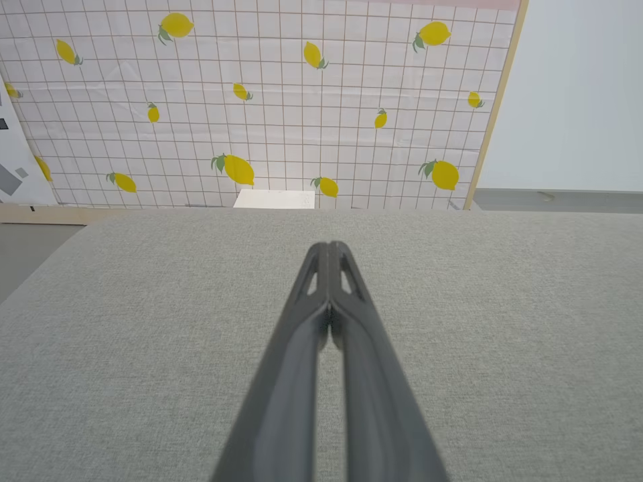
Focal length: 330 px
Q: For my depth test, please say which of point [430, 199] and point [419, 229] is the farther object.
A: Of point [430, 199] and point [419, 229], the more remote from the camera is point [430, 199].
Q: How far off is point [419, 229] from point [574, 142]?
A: In the real scene, point [574, 142] and point [419, 229] are separated by 1006mm, point to point.
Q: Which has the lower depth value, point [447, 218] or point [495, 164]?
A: Of point [447, 218] and point [495, 164], the camera is closer to point [447, 218].
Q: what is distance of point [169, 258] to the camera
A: Relative to the camera, point [169, 258] sits at a depth of 353mm.
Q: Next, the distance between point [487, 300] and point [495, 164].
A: As the crow flies, point [487, 300] to point [495, 164] is 957mm.
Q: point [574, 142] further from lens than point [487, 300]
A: Yes.
